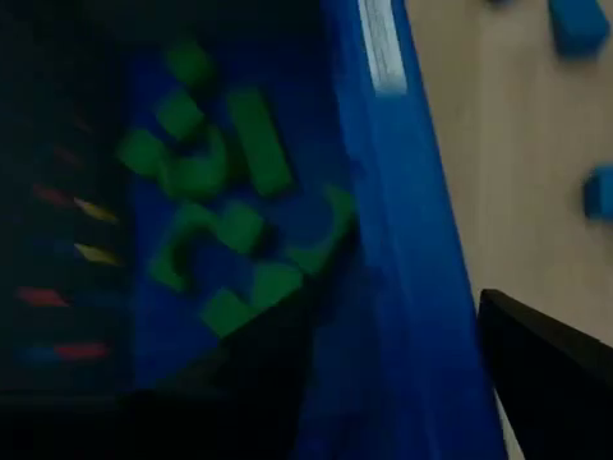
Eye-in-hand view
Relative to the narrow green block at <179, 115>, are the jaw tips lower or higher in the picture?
lower
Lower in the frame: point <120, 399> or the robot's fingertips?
point <120, 399>
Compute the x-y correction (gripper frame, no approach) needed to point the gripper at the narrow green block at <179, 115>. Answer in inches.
left by 5.6 in; up by 1.4 in
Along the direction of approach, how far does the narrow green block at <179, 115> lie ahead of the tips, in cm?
20.7 cm
